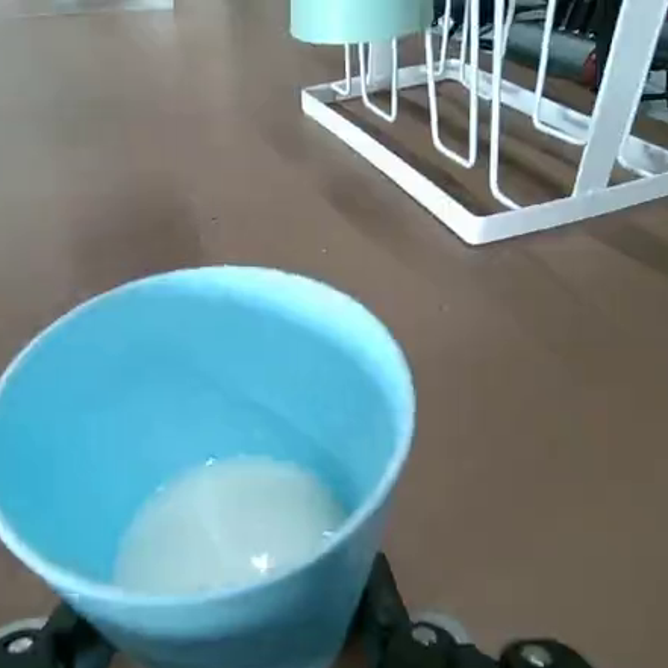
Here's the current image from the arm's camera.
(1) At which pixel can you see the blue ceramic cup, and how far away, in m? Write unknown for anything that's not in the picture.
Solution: (229, 608), 0.080 meters
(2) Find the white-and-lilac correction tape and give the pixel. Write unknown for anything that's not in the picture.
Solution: unknown
